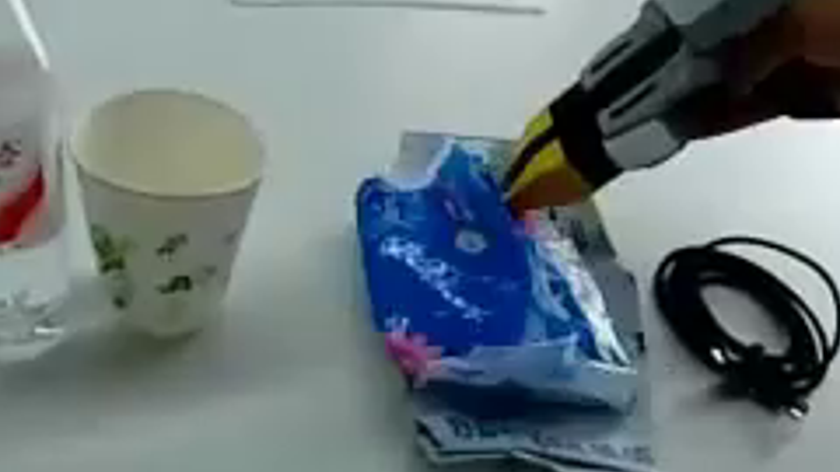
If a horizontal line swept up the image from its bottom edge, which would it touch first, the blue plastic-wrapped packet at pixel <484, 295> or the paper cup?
the blue plastic-wrapped packet
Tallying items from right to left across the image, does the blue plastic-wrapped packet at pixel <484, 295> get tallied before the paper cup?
yes
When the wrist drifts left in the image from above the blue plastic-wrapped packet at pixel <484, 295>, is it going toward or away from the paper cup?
toward
